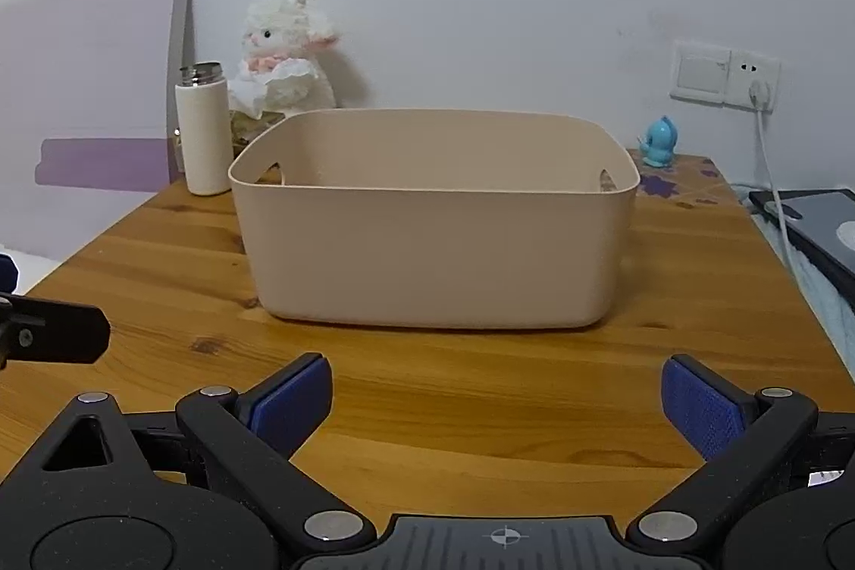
In the picture, is the large beige bin at pixel column 396, row 215 further left or further right than the small blue figurine?
Answer: left
Would the gripper, opening to 0.1 m, be too small for the large beige bin at pixel column 396, row 215?
Answer: yes
Camera-relative depth: does the large beige bin at pixel column 396, row 215 move closer or farther to get to the small blue figurine?
Answer: farther
